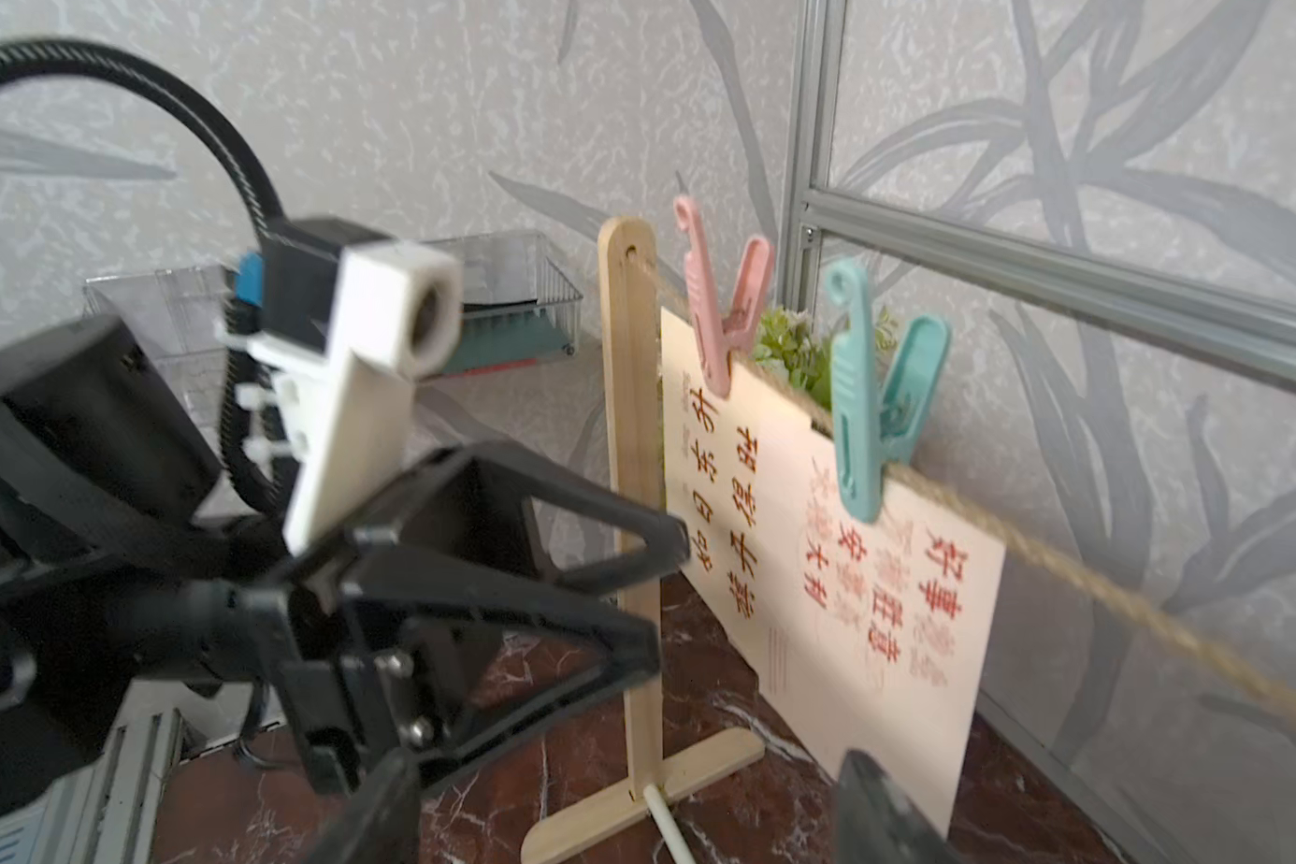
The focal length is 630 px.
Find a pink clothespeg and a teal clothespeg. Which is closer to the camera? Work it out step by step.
Pink clothespeg: at (721, 334), depth ~ 23.7 cm
Teal clothespeg: at (877, 420), depth ~ 17.6 cm
Comparison: 17.6 < 23.7
Closer: teal clothespeg
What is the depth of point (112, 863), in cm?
51.2
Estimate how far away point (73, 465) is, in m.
0.179
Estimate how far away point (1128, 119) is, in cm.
41.8
